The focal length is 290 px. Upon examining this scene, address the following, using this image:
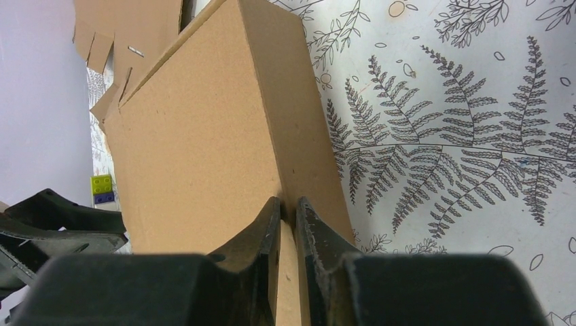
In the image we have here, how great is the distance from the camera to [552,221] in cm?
12.1

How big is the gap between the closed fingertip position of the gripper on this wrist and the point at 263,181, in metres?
0.018

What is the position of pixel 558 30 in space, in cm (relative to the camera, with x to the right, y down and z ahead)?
(10.4, -5.3, 11.4)

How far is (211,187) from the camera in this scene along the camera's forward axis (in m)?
0.190

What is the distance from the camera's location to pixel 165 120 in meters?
0.220

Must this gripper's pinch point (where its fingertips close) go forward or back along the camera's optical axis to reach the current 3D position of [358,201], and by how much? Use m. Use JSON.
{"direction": "forward", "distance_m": 0.035}

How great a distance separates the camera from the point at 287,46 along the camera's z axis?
0.582 feet

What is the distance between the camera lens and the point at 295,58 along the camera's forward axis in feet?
0.597

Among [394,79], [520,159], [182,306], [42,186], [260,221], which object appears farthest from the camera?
[42,186]

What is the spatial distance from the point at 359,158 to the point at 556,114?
0.092 meters

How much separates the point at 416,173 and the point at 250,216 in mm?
94

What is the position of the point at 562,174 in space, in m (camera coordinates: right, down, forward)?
(0.110, 0.003, 0.118)

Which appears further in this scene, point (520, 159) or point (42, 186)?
point (42, 186)

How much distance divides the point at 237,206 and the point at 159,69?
0.122 meters

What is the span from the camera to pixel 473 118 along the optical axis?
0.137m

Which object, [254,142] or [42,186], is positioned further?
[42,186]

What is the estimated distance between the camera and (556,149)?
0.387 feet

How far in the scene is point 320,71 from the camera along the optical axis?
19.3cm

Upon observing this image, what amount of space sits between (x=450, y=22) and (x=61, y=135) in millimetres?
789

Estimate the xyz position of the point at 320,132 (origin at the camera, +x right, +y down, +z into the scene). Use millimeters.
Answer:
(19, -21, 186)

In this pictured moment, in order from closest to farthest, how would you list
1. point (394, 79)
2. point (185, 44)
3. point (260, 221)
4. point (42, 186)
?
point (260, 221)
point (394, 79)
point (185, 44)
point (42, 186)

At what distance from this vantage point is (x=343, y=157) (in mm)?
188

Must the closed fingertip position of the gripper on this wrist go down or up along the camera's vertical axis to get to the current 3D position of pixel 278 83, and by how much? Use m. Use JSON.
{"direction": "up", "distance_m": 0.064}

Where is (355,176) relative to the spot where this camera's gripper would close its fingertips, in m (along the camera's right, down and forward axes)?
(0.041, -0.012, 0.035)

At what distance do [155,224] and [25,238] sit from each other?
149mm

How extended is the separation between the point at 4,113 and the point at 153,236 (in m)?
0.573

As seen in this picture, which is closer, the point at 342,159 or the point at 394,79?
the point at 394,79
